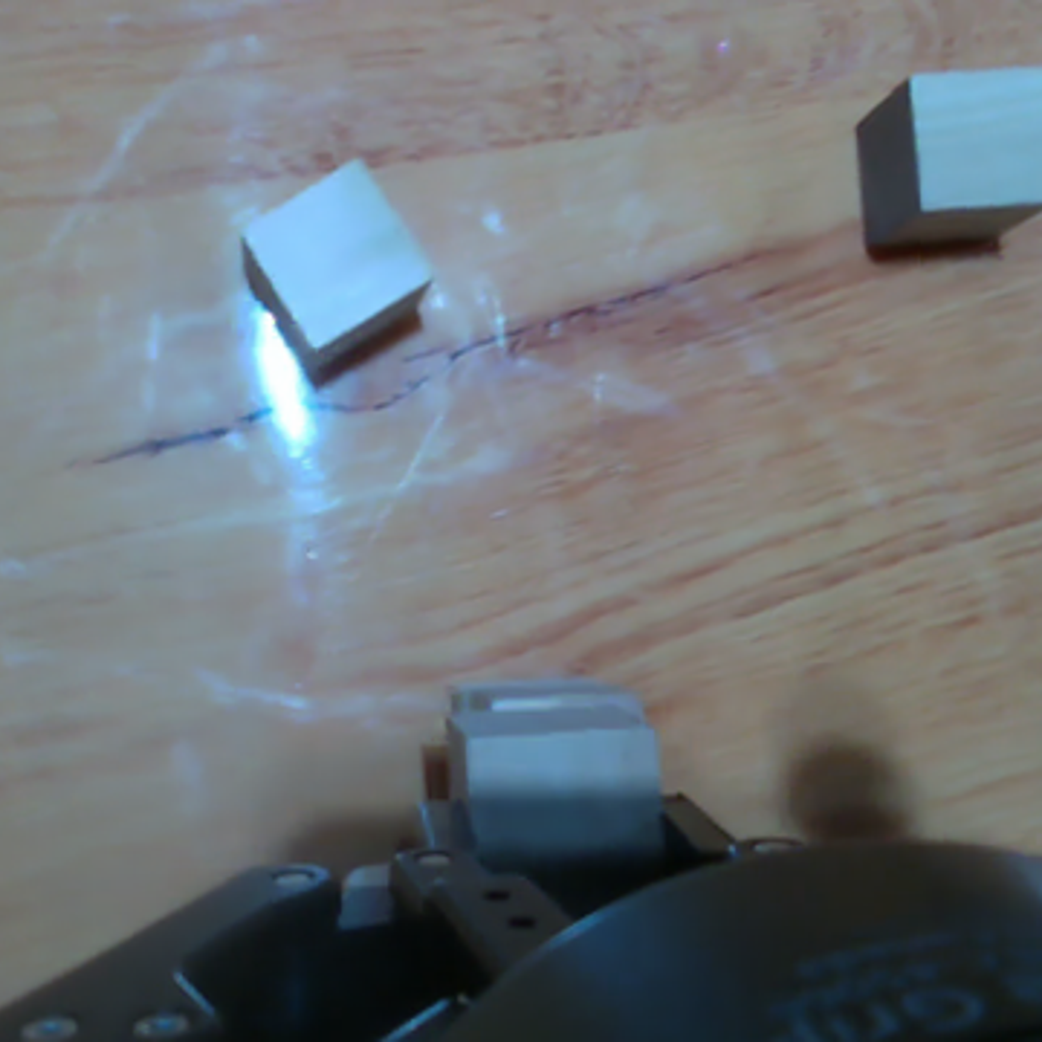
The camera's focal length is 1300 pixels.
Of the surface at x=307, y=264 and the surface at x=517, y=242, the surface at x=307, y=264 is higher.
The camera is 301 mm above the table.
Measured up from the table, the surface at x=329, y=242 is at 30 mm.
